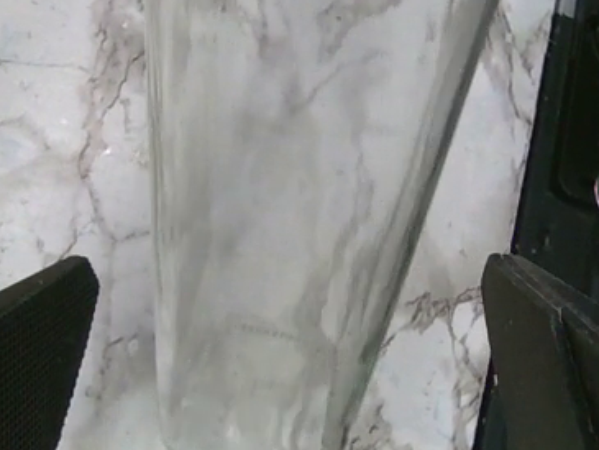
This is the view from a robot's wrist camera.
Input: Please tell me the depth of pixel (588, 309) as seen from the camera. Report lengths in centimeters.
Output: around 11.1 cm
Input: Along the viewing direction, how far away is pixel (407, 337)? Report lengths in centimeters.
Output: around 31.6 cm
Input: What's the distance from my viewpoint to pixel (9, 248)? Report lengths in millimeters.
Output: around 279 mm
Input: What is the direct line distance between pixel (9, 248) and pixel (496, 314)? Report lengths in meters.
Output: around 0.204 m
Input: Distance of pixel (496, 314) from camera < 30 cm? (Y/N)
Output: Y
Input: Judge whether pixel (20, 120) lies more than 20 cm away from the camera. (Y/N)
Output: Y
